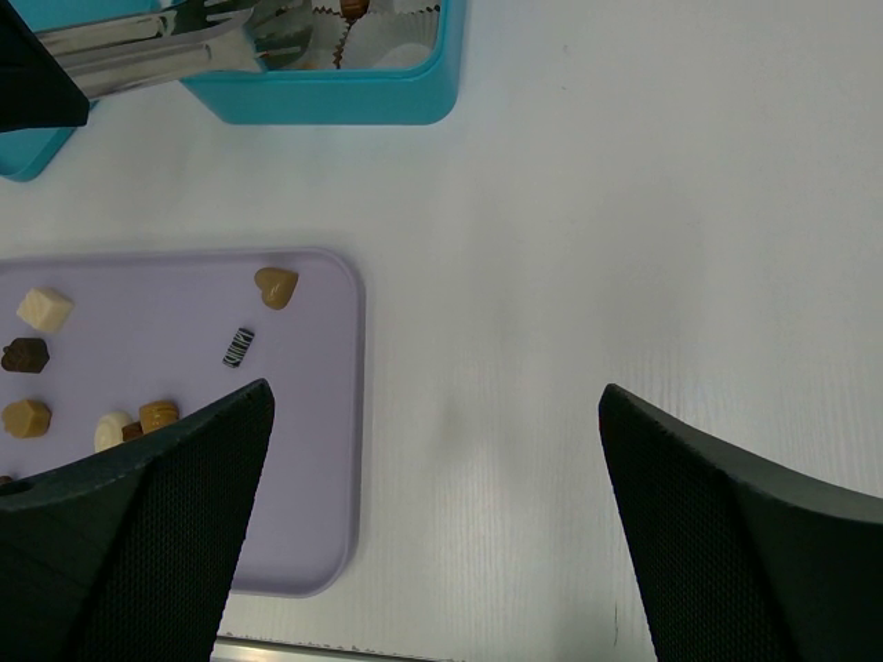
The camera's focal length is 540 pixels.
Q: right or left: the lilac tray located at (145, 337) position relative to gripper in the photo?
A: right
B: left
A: B
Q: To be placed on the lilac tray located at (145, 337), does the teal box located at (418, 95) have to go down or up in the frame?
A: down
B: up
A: A
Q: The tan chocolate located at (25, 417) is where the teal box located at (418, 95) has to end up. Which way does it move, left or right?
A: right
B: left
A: B
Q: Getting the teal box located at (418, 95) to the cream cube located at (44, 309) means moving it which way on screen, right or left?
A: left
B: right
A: A
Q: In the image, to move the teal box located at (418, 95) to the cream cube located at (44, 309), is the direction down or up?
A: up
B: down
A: B
